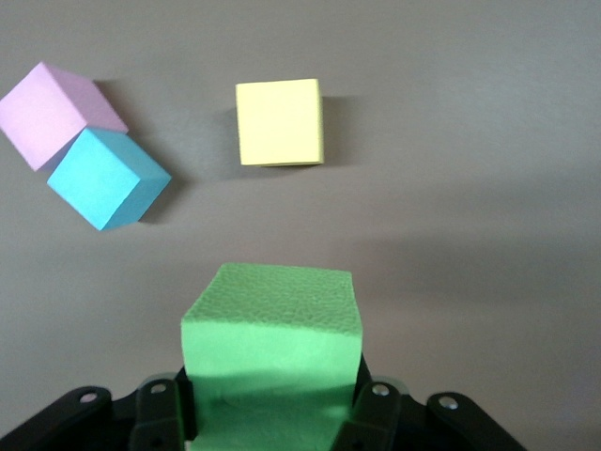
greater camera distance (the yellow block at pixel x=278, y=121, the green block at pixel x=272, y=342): the yellow block
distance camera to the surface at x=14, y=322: 39.1 centimetres
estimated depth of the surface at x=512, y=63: 30.6 centimetres
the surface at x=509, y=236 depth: 33.0 centimetres
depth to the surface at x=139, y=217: 35.5 centimetres
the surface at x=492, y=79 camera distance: 31.0 centimetres
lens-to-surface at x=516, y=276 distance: 33.6 centimetres
